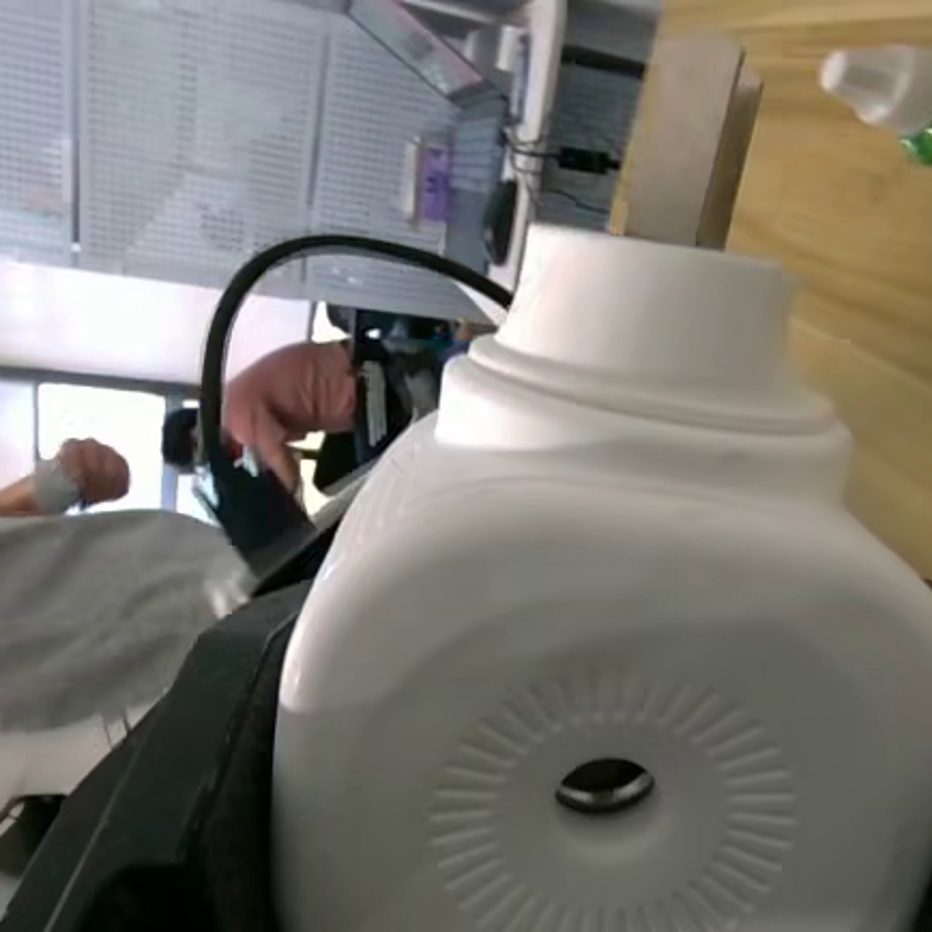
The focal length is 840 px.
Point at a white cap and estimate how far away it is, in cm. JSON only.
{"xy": [896, 86], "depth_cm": 29.2}
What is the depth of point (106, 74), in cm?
115.6
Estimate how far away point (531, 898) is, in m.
0.070
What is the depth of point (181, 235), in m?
1.278
